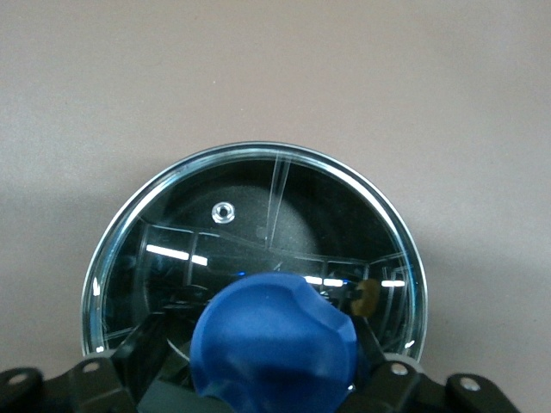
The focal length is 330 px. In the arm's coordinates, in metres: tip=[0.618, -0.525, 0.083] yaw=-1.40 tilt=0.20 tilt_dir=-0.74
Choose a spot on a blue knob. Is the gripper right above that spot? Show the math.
Blue knob: pixel (274, 345)
Spot straight below the gripper: (257, 336)
Error right in the picture ≈ 0.003 m
Error up in the picture ≈ 0.011 m, after correcting for the viewing angle (in raw pixels, the point is below the landing spot)
Picture right, in the arm's axes = (cos(yaw), sin(yaw)) = (cos(-1.40), sin(-1.40)) = (0.170, -0.985)
Picture up, in the arm's axes = (-sin(yaw), cos(yaw)) = (0.985, 0.170)
Move = error right · picture right + error up · picture up = 0.003 · (0.170, -0.985) + 0.011 · (0.985, 0.170) = (0.011, -0.001) m
New position = tip + move = (0.618, -0.525) + (0.011, -0.001) = (0.629, -0.526) m
Distance to move = √(0.011² + (-0.001)²) = 0.011 m
Lined up (within 0.02 m)? 0.011 < 0.02, so yes
